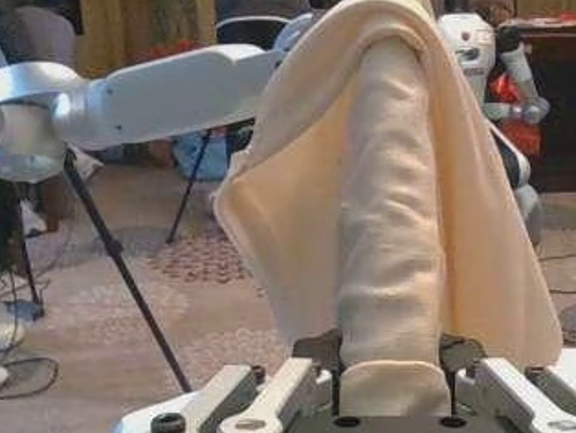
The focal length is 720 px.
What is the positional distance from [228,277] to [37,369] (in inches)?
30.28

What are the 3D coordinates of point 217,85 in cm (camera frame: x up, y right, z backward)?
(12.5, -6.6, -68.6)

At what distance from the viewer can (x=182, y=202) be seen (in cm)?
325.8

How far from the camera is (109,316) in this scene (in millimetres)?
2429

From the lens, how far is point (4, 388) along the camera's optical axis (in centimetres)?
204.3

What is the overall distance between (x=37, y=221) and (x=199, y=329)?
122.3 centimetres

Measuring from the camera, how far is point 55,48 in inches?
148.64

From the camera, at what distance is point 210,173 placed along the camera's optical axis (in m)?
3.879

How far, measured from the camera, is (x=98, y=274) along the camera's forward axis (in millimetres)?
2761

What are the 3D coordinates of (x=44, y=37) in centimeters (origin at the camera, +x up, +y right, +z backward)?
(92.8, -124.7, -377.2)

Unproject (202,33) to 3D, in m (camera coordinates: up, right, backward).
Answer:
(1.186, -0.545, -4.659)

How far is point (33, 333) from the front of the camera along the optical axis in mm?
2335

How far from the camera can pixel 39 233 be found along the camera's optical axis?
3.166 meters

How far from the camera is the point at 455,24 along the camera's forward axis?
2.694 metres

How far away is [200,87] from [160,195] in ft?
9.921
